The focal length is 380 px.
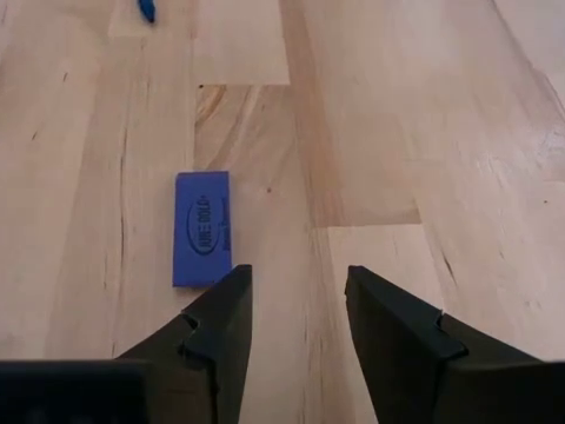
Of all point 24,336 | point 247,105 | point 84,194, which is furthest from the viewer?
point 247,105

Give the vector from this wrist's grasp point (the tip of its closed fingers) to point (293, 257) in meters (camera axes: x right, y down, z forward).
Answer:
(-0.002, -0.002, 0.036)

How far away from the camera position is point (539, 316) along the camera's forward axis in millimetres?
145

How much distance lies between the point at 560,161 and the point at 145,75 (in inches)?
7.96

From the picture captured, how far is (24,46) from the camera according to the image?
184mm

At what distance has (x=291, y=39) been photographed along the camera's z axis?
20.7cm

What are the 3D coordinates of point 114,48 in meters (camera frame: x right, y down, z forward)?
(-0.085, -0.082, 0.189)

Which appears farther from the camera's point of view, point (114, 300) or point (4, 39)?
point (4, 39)

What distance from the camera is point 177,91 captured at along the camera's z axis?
0.180 meters

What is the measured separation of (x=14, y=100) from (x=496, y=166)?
221mm

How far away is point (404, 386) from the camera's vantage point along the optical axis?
73 millimetres

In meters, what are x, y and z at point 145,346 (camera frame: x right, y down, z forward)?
(-0.022, 0.022, 0.061)

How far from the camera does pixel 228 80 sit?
18.7 cm

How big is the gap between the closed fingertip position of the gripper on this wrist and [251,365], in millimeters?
38

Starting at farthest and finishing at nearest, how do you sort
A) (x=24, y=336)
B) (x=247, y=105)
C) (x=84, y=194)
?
(x=247, y=105) → (x=84, y=194) → (x=24, y=336)

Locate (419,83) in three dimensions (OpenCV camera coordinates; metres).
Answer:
(0.071, -0.067, 0.201)

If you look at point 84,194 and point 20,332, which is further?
point 84,194

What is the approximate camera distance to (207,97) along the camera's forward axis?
7.09 inches

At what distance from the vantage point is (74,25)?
0.195 metres

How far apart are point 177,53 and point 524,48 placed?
19.7cm

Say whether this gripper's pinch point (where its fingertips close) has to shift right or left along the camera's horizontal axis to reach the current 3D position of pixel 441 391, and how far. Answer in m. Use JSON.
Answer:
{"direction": "right", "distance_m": 0.019}

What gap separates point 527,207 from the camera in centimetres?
16.9

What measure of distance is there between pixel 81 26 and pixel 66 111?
2.33 inches

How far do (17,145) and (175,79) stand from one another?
0.075 meters

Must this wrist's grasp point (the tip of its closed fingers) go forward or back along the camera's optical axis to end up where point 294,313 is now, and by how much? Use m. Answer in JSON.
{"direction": "forward", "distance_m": 0.025}

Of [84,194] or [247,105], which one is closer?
[84,194]
